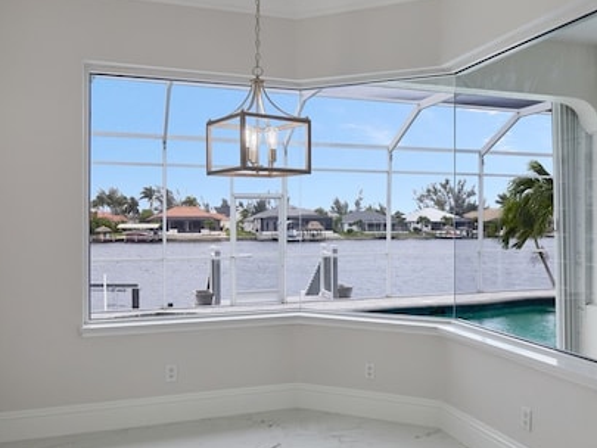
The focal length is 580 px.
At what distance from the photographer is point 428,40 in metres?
3.68

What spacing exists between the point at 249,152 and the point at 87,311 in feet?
7.14

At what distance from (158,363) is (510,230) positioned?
2.40 m

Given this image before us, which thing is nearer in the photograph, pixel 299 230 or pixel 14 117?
pixel 14 117

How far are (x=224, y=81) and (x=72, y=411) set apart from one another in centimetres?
236

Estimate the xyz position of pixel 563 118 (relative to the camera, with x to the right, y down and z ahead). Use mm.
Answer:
(1303, -518, 2757)

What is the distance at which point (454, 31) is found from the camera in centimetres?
350

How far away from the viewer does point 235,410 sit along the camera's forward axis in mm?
4023

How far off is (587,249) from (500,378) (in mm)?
902

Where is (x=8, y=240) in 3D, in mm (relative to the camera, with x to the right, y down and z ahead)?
(-1735, 99, 3628)

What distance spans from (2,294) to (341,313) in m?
2.16

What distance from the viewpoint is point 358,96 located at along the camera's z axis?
162 inches

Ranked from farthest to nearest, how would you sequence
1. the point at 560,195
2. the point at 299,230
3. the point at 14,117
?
1. the point at 299,230
2. the point at 14,117
3. the point at 560,195

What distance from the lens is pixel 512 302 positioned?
3.19m

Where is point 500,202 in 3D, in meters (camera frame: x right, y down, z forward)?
(1.16, -0.12, 3.26)

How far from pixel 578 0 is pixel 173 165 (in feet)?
9.08

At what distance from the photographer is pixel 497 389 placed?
124 inches

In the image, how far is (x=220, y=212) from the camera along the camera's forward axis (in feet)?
13.8

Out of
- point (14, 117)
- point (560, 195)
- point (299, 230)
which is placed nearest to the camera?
point (560, 195)

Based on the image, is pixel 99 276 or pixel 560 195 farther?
pixel 99 276

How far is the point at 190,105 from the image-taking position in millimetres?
4161

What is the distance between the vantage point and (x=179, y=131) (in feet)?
13.7
